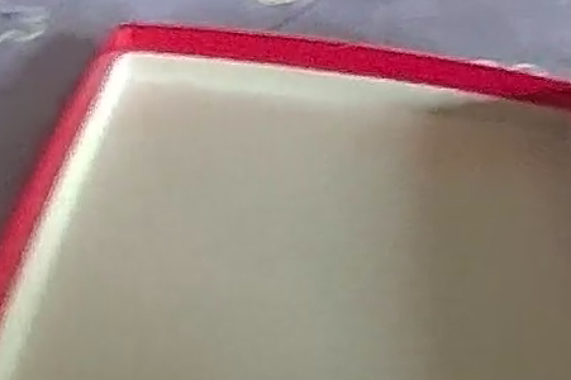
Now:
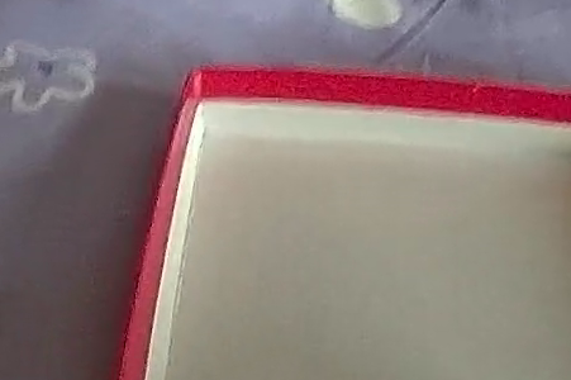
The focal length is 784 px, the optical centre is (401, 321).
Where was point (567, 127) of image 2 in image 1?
[423, 85]
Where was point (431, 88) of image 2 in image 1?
[302, 40]
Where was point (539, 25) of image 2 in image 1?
[416, 5]
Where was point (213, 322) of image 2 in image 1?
[105, 195]
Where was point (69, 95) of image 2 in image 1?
[22, 37]
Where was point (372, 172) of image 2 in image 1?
[249, 103]
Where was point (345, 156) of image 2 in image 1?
[229, 91]
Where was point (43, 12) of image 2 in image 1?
out of view
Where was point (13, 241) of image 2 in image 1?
out of view
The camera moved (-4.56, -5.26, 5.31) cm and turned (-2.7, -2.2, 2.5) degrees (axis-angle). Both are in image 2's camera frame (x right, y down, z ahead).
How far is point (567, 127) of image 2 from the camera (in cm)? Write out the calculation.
Match in image 1: (423, 85)
Lens distortion: too large to triangulate
Depth ≈ 27.2 cm
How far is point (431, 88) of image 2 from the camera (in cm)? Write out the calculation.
Match in image 1: (302, 40)
Lens distortion: too large to triangulate
Depth ≈ 25.8 cm
